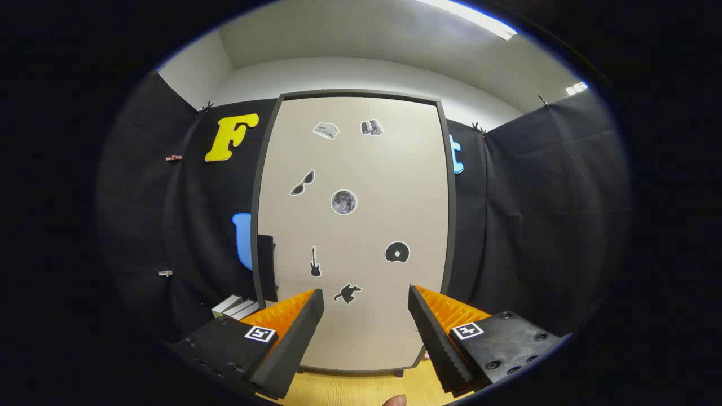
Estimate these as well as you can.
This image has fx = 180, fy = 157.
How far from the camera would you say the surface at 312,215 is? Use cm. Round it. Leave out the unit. 30
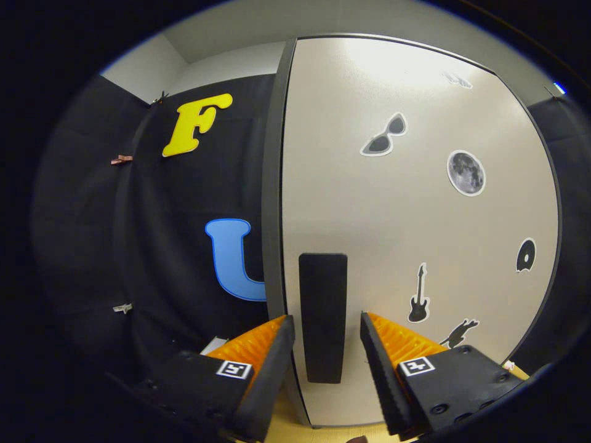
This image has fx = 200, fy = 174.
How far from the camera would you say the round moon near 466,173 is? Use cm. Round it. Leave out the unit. 13
